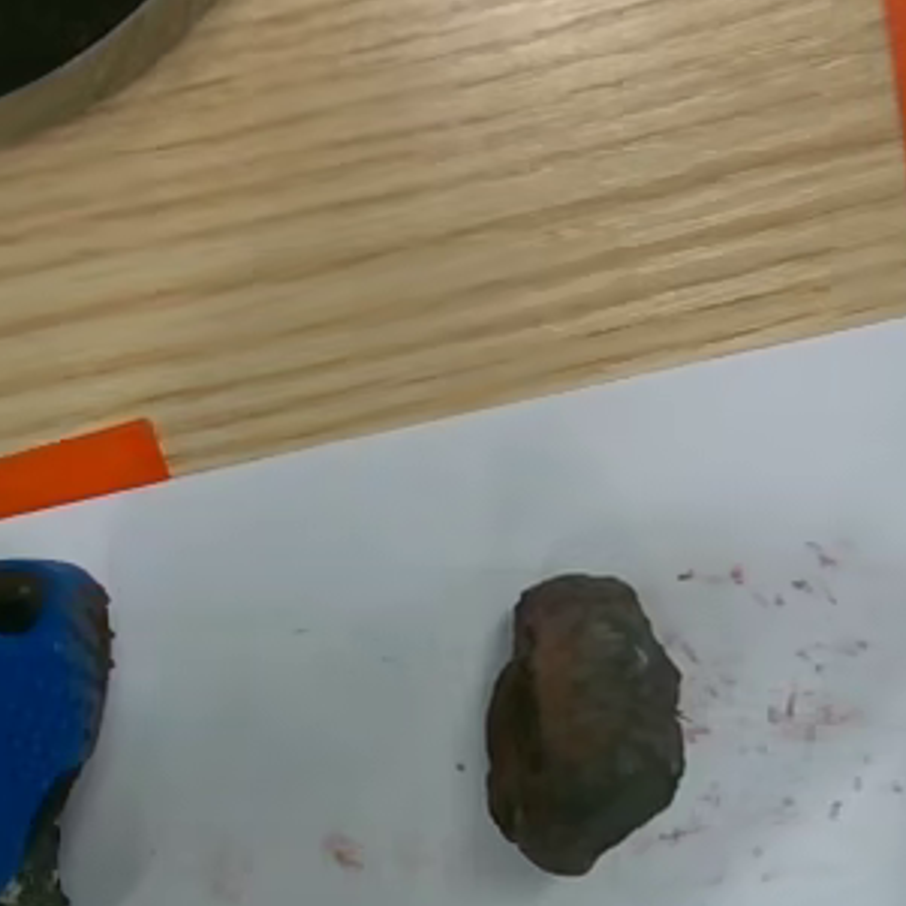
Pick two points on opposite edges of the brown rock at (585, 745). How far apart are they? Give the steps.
True span: about 3.0 cm
Edge pixels: (585, 576), (585, 871)
Span in the image = 871 - 576 = 295 px
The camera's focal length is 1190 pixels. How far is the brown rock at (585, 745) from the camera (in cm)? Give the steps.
Distance = focal length * true span / span in the image = 1190 * 3.0 / 295 = 12.1 cm
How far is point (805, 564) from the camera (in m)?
0.130
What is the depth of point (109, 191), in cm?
12.0
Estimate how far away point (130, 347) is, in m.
0.123
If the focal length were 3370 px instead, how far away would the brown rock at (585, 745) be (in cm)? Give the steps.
Distance = focal length * true span / span in the image = 3370 * 3.0 / 295 = 34.3 cm
